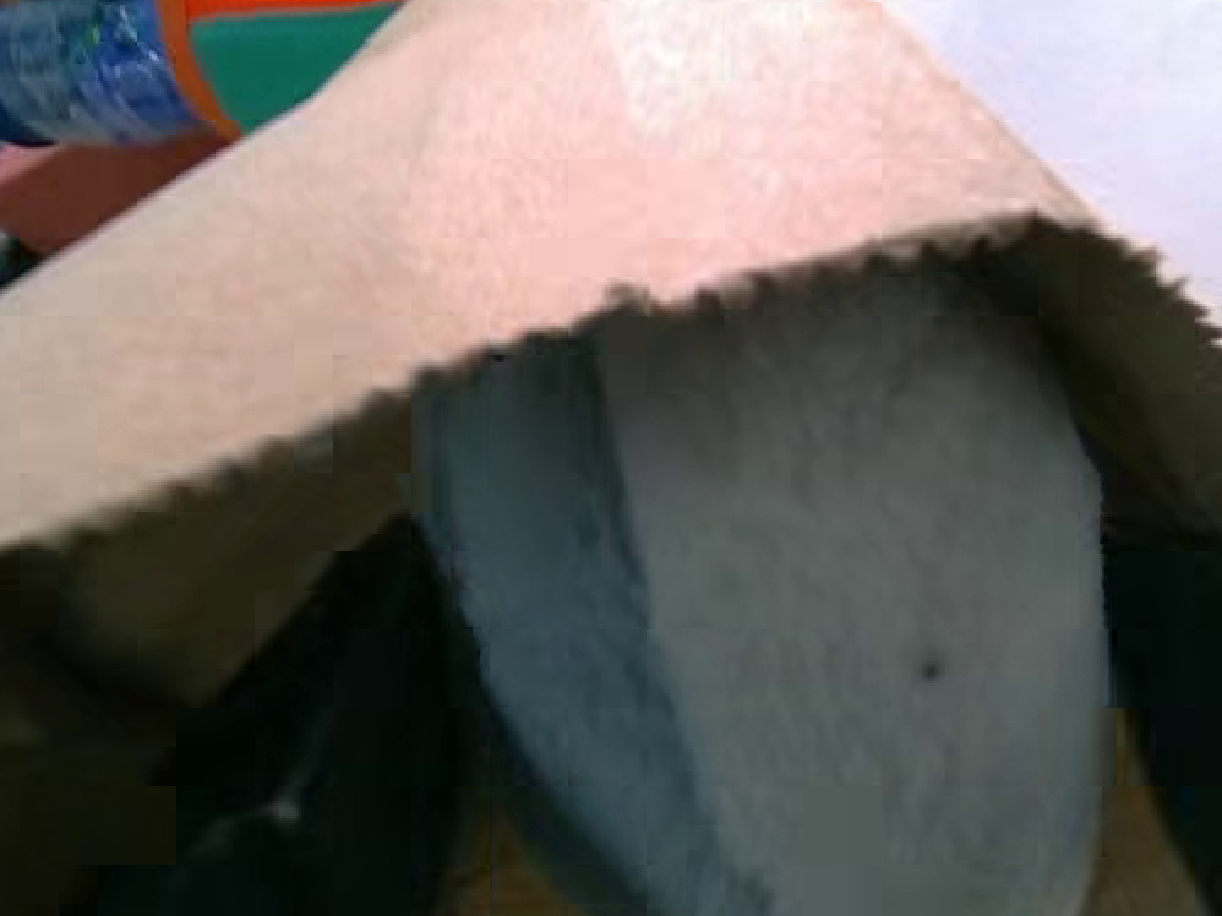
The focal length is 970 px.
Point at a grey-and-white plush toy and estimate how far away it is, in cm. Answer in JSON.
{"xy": [770, 542], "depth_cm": 6.8}
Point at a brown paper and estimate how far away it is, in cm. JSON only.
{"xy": [635, 104], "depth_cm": 7.3}
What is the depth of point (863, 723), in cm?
6.9
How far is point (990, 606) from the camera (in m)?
0.07
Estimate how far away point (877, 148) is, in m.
0.07
